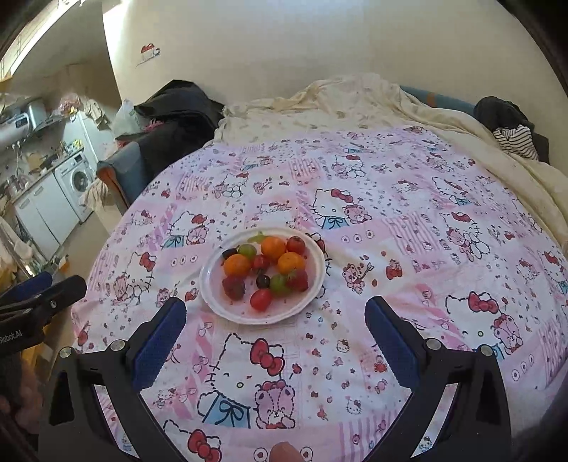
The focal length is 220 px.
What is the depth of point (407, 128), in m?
0.765
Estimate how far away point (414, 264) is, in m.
0.282
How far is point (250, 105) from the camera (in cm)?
135.3
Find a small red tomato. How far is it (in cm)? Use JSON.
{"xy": [261, 299], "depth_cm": 30.0}
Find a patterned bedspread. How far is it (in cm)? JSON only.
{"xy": [407, 220], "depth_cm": 35.3}
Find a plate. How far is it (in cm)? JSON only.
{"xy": [239, 311], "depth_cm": 30.4}
